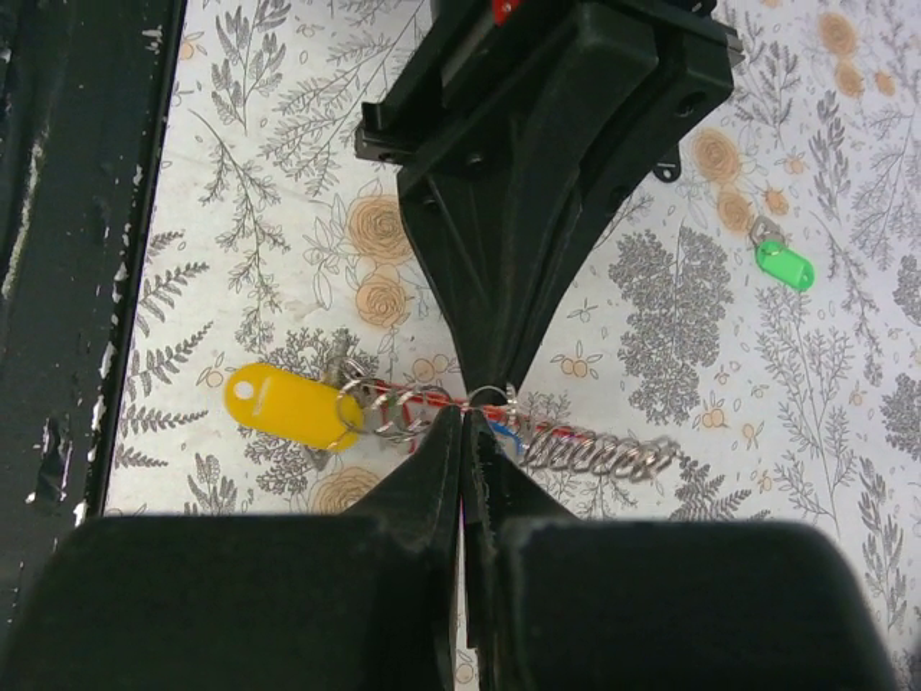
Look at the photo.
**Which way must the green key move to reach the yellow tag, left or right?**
left

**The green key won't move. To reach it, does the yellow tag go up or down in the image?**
up

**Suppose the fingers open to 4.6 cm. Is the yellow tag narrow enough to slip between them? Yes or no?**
yes

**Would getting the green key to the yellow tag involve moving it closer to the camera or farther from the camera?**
closer

